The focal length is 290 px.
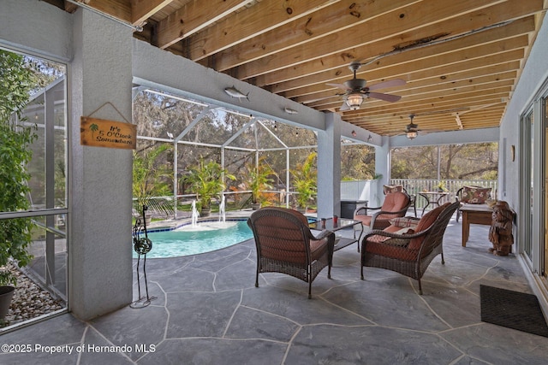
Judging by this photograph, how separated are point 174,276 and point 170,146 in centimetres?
583

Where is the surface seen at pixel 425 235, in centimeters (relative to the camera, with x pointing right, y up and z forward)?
(163, -57, 312)

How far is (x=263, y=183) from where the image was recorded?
1047 cm

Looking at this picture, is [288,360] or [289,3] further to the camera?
[289,3]

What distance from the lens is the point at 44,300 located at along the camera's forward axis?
9.20 feet

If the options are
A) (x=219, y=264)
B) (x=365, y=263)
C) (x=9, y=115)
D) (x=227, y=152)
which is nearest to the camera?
(x=9, y=115)

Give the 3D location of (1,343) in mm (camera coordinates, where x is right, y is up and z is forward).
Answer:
(-2109, -1245, 2242)

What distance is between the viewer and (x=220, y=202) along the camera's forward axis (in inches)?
382

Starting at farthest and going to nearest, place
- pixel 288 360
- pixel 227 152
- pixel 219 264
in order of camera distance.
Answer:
pixel 227 152, pixel 219 264, pixel 288 360

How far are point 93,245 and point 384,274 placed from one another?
3.28 metres

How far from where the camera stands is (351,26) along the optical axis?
3135 mm

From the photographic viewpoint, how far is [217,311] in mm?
2721

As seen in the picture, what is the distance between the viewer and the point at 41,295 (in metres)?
2.82

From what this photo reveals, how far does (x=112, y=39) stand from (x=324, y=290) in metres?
3.30

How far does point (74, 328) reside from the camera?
2.45 m

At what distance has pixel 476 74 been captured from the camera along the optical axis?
434 cm

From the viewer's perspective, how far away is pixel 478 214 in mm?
5105

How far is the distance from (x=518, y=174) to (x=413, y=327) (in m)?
3.33

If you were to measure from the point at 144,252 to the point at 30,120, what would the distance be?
1.61 m

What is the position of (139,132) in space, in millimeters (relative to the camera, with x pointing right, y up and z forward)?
(-3860, 1455, 8352)

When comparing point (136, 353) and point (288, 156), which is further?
point (288, 156)

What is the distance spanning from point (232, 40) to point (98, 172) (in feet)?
6.49

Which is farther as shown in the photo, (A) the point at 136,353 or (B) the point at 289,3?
(B) the point at 289,3
